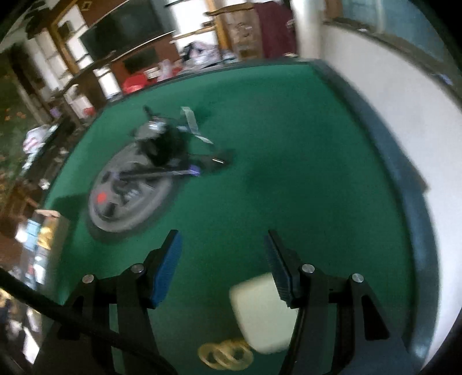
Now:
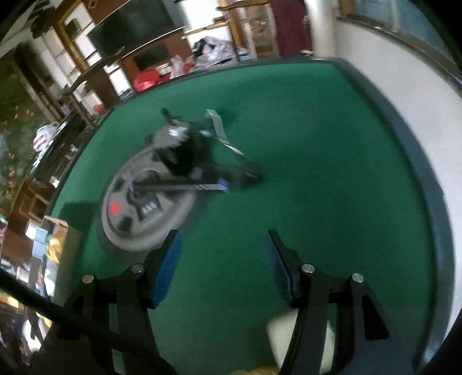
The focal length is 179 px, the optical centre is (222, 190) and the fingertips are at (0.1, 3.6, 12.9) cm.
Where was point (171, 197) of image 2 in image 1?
[151, 183]
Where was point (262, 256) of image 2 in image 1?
[235, 238]
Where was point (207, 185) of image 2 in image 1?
[182, 171]
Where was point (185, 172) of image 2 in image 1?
[164, 162]
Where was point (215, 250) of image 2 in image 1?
[190, 230]
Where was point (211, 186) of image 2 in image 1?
[185, 171]
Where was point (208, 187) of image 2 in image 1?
[183, 173]
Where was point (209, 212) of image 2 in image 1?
[184, 194]
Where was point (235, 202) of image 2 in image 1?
[206, 185]
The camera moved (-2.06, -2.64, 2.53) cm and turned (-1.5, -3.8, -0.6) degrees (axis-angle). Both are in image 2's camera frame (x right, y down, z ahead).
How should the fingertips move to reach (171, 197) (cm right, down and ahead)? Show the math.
Match in image 1: (151, 183)
Lens distortion: small
With the camera's turn undone = (151, 183) rotated by (1.5, 3.8, 0.6) degrees = (164, 178)
Parallax in y = 178 - 197 = -19 px
Pixels from centre = 178 - 190 = -12 px
Depth = (focal length * move down - pixels from centre * move ahead) / parallax = (179 * (-2.64) - (-12) * 2.53) / (-19) = (-472.56 - (-30.36)) / (-19) = -442.2 / (-19) = 23.3 cm
Right of the camera: about -6.8 cm
Down from the camera: about 0.9 cm
Offset = (right, down, depth) - fingertips = (-6.8, 0.9, 23.3) - (0.1, 3.6, 12.9) = (-6.9, -2.7, 10.4) cm
Would closing now pinch that exact spot? no
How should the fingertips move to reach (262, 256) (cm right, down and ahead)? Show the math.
Match in image 1: (235, 238)
Lens distortion: too large to triangulate
Estimated depth: about 16.3 cm
Right of the camera: about 3.9 cm
Down from the camera: about 6.4 cm
Offset = (right, down, depth) - fingertips = (3.9, 6.4, 16.3) - (0.1, 3.6, 12.9) = (3.8, 2.8, 3.4) cm
Would closing now pinch that exact spot? no
